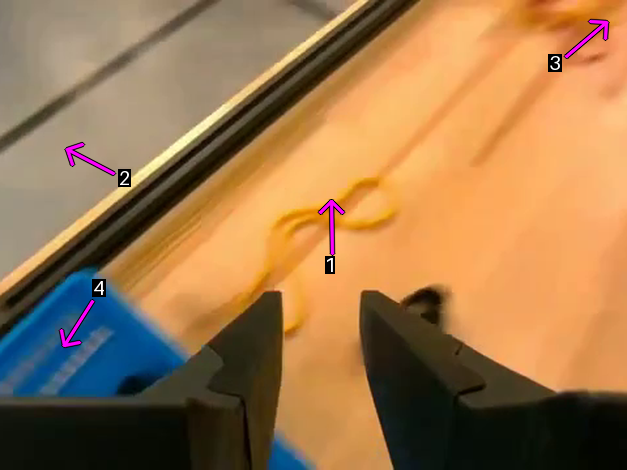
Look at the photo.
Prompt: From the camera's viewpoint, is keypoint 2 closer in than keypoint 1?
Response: no

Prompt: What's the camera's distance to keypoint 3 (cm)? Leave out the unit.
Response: 36.3

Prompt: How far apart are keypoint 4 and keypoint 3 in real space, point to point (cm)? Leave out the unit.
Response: 46.4

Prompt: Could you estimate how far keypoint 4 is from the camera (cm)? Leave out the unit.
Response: 21.3

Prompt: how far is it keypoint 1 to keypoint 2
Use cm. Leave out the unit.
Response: 143.6

